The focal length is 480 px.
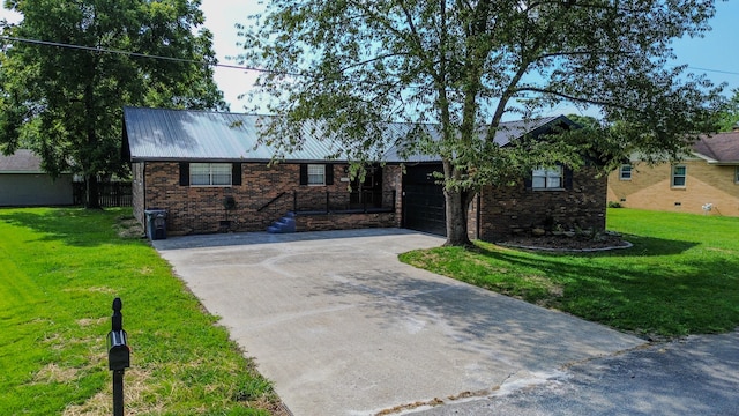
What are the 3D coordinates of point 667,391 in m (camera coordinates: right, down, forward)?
(2.58, 1.58, 4.15)

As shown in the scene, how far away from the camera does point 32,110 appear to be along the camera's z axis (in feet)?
74.1

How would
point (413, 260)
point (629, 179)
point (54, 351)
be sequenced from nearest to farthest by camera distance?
point (54, 351)
point (413, 260)
point (629, 179)

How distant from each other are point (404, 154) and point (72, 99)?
61.7 ft

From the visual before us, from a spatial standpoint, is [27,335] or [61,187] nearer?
[27,335]

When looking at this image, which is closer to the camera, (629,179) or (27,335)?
(27,335)

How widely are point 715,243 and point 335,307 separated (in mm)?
11884

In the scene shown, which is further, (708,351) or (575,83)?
(575,83)

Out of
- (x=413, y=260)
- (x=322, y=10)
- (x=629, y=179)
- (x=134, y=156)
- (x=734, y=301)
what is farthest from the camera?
(x=629, y=179)

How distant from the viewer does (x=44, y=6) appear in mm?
19250

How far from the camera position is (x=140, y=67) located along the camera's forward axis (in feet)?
75.2

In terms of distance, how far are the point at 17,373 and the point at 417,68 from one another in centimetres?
702

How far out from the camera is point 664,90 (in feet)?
30.5

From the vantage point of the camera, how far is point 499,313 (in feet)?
21.6

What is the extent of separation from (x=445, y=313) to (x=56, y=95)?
2158 centimetres

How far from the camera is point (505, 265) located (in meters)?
9.60

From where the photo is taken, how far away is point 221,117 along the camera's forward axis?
18.0m

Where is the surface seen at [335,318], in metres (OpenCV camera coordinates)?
(-0.45, 1.45, 6.29)

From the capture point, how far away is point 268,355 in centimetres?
495

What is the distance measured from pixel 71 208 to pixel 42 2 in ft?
32.4

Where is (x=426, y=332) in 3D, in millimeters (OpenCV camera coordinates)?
(686, 1489, 5758)

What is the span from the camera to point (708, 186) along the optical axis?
2225 centimetres

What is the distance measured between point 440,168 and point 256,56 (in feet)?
21.8
